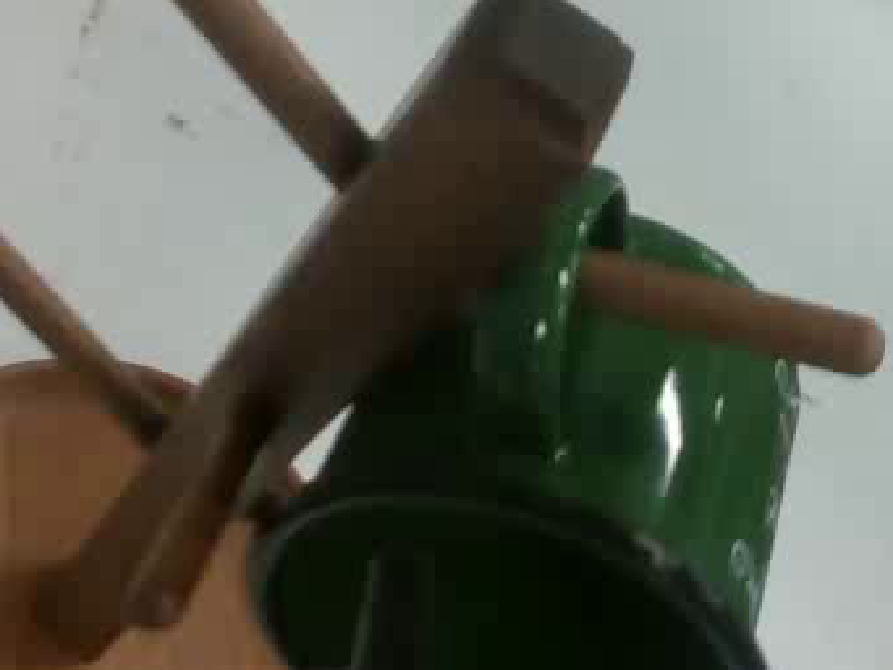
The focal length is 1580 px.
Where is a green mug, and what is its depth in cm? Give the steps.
Pixel: (577, 459)
Edge pixels: (386, 374), (752, 627)
Span in pixels = sqrt((752 - 386)^2 + (627 - 374)^2) = 445 px
True span: about 7.2 cm
Distance = focal length * true span / span in pixels = 1580 * 7.2 / 445 = 25.6 cm
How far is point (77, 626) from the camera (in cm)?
43.1
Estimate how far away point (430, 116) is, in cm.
20.7
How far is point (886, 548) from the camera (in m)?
0.606
